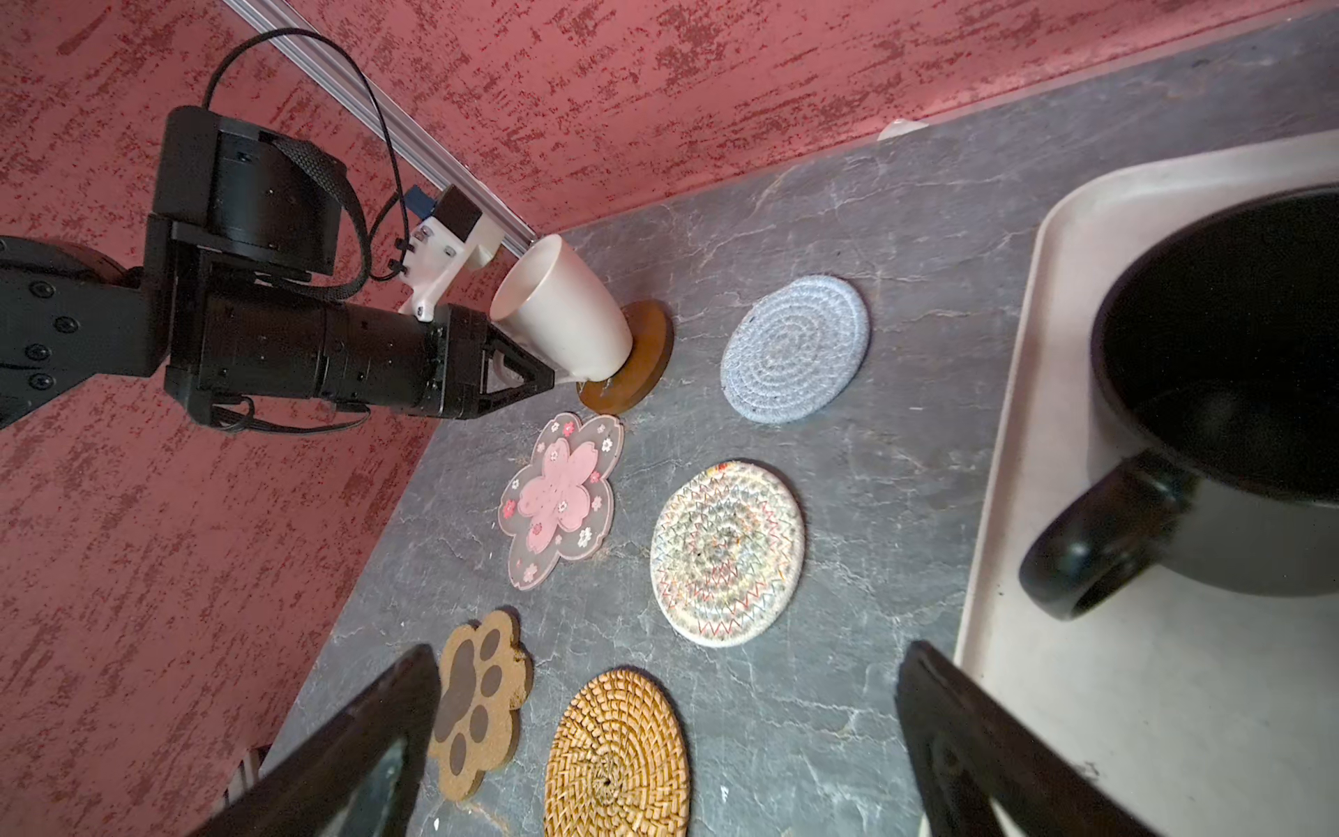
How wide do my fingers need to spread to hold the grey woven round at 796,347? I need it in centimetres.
10.9 cm

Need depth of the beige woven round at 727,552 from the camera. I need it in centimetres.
28.5 cm

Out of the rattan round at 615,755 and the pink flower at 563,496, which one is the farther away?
the pink flower

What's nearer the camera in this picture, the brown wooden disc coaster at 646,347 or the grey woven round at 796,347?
the grey woven round

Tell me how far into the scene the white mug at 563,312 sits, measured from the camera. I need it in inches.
13.9 in

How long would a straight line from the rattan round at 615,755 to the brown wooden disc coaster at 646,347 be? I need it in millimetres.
277 mm

